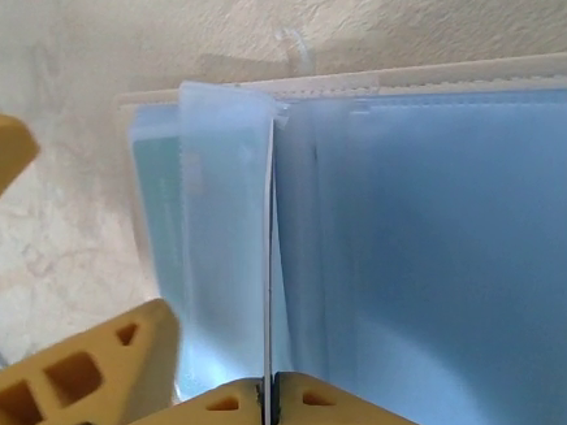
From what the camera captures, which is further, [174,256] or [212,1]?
[174,256]

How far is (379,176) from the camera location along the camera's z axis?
0.348ft

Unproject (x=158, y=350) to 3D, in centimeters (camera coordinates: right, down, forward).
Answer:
(-2.9, 3.1, 11.6)

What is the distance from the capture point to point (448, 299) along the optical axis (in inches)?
3.96

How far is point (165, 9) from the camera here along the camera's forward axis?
0.148m

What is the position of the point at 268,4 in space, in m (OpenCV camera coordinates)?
(-0.004, -0.048, 0.119)

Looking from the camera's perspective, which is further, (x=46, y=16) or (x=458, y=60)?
(x=46, y=16)

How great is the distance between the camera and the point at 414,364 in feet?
0.363

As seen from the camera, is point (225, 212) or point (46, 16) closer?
point (225, 212)

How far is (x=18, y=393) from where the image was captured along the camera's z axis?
100mm

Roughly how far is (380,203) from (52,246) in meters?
0.217

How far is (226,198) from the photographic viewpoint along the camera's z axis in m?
0.142

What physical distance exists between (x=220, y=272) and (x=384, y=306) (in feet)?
0.185

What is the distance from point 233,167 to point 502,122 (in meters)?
0.071

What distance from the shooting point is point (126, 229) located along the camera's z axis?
0.200 metres

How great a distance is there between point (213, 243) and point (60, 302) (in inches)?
6.77

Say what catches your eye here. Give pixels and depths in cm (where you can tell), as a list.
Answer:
- whole card holder (481,70): 8.8 cm
- upright clear sleeve (228,233)

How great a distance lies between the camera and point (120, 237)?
206 mm
